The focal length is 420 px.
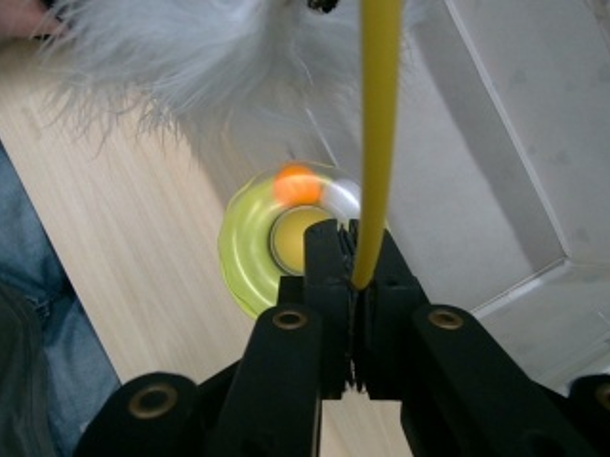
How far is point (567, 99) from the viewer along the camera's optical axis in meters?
0.419

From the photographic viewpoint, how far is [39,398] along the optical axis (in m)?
0.452

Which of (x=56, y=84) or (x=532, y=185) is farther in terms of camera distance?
(x=532, y=185)

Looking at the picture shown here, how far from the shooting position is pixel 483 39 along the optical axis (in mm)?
488

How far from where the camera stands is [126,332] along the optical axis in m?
0.451

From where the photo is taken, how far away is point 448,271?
487mm

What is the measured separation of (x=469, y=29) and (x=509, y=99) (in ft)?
0.323

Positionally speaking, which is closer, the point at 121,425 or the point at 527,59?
the point at 121,425

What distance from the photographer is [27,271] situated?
1.566 ft

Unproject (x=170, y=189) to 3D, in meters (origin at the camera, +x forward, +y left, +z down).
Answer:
(0.464, 0.150, -0.044)

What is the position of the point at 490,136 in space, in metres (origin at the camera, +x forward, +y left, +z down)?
(0.499, -0.225, -0.112)

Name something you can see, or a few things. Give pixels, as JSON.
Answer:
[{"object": "thin yellow wand", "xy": [378, 134]}]

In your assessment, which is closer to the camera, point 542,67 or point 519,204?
point 542,67

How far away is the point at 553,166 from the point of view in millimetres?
472

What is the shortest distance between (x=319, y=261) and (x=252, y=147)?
40.0cm

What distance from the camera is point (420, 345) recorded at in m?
0.069

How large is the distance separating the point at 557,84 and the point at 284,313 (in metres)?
0.466

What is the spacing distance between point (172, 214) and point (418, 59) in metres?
0.341
